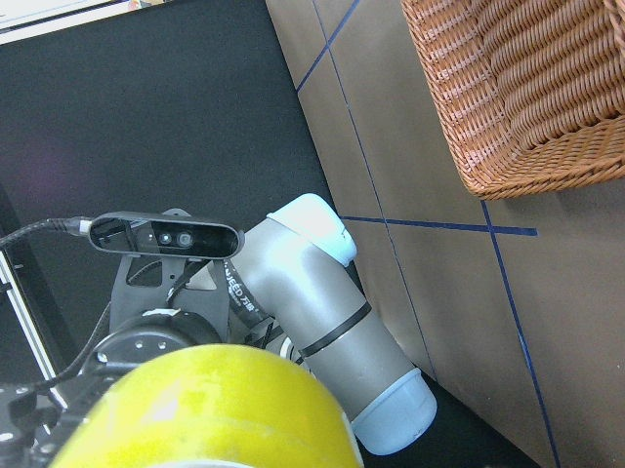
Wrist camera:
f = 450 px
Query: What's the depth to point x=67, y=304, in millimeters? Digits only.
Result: 1288
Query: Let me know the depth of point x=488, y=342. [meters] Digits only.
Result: 0.752
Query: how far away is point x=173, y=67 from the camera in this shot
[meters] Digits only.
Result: 1.305
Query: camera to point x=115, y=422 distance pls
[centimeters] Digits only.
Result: 16.6
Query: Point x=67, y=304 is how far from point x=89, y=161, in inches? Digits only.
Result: 16.3
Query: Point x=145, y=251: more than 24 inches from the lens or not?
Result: Nope
